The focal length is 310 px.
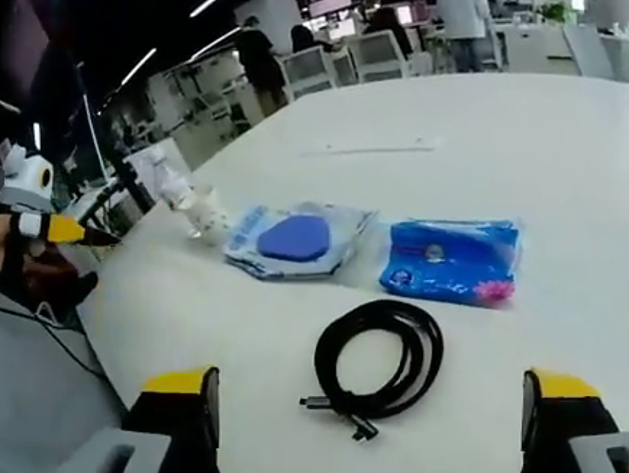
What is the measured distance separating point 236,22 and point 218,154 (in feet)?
18.00

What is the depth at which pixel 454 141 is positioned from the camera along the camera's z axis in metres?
0.48

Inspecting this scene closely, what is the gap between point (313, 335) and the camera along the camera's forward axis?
0.924 ft

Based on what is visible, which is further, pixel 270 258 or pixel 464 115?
pixel 464 115

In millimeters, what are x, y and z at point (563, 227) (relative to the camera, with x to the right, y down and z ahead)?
(264, -11, 251)

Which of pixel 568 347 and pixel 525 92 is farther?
pixel 525 92

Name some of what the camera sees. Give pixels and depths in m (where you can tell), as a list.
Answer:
- pad packet [296,238]: 0.395 m
- black cable [383,359]
- blue pack [448,260]: 0.276 m

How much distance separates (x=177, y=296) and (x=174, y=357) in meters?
0.12

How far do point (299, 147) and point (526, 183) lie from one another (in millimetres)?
516

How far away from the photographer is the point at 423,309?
10.09 inches

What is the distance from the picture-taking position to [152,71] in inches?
186.60

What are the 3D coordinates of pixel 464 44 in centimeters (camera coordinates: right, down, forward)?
(120.6, -167.3, 202.2)

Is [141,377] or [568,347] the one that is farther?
[141,377]

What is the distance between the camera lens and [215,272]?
43.1 centimetres

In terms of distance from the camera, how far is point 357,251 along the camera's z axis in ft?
1.15

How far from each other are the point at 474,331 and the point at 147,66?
651.7 centimetres

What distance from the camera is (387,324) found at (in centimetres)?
25.5

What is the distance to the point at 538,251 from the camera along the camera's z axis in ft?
0.81
